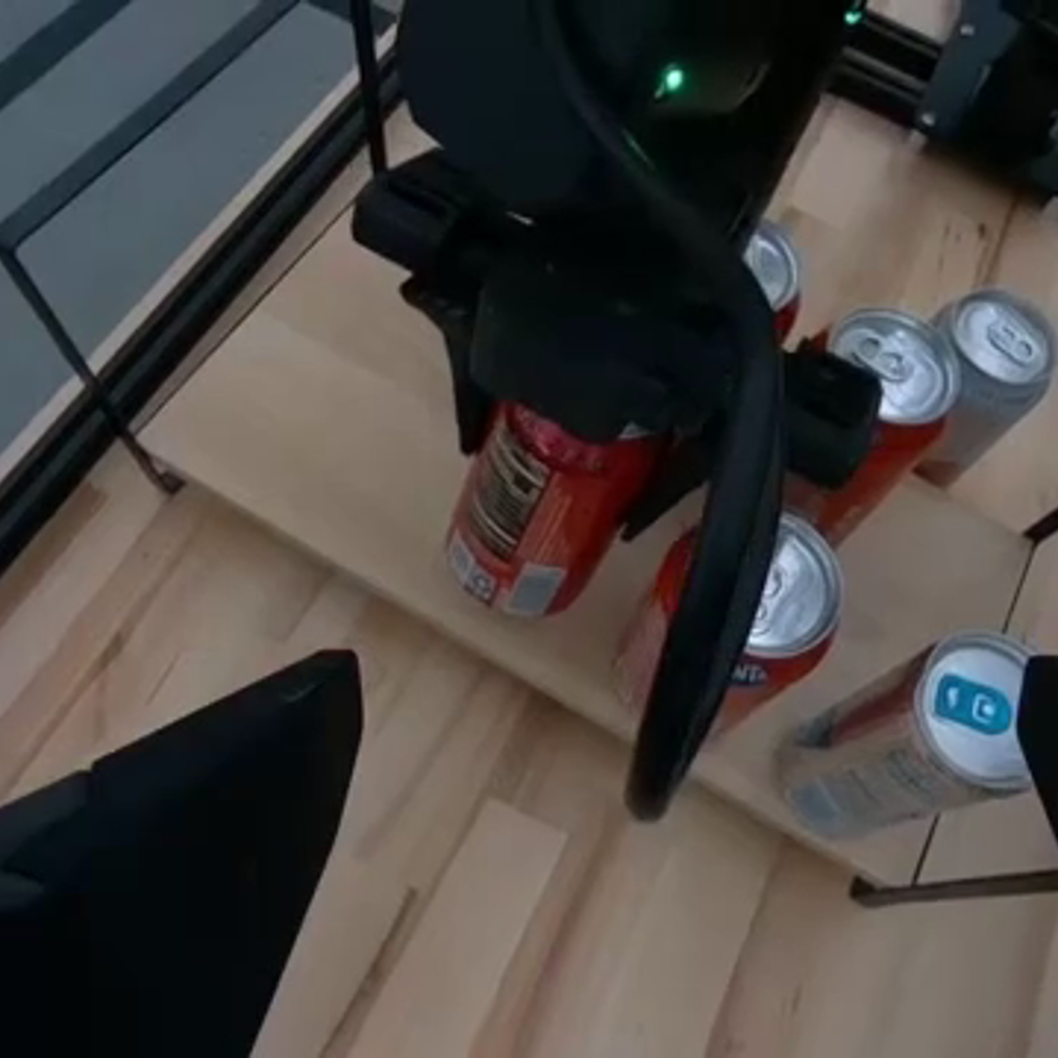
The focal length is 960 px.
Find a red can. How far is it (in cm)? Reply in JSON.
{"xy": [880, 339], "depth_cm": 37.5}
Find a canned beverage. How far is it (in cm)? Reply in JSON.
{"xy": [553, 483], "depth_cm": 33.7}
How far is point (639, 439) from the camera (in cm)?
32.6
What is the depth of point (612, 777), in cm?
45.0
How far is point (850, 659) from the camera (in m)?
0.451
